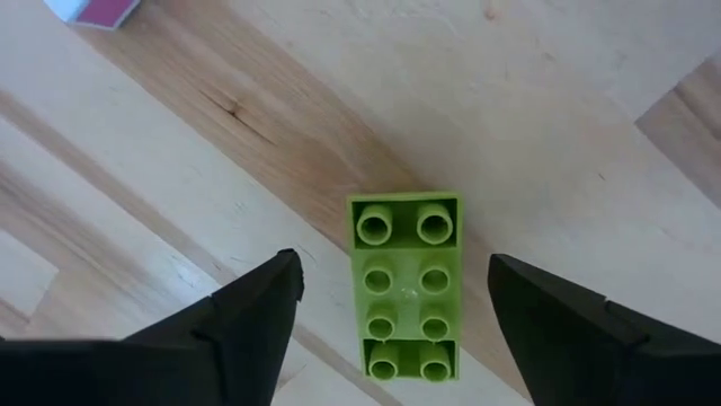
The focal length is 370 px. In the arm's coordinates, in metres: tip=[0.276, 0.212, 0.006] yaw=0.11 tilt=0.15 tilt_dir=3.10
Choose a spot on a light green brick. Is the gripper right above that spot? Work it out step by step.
Light green brick: at (404, 287)
Where the gripper would land: (396, 266)
Offset right in the image: about 0.002 m
Offset up in the image: about -0.005 m
Image right, in the arm's axes = (cos(yaw), sin(yaw)) = (cos(0.11), sin(0.11)) = (0.994, 0.110)
Image up, in the arm's axes = (-sin(yaw), cos(yaw)) = (-0.110, 0.994)
Move = offset right * image right + offset up * image up = 0.002 * (0.994, 0.110) + (-0.005) * (-0.110, 0.994) = (0.003, -0.005) m
Goal = tip + move = (0.276, 0.212) + (0.003, -0.005) = (0.279, 0.207) m
Length of the move = sqrt(0.003^2 + (-0.005)^2) = 0.006 m
Lined up (within 0.02 m)? 0.006 < 0.02, so yes
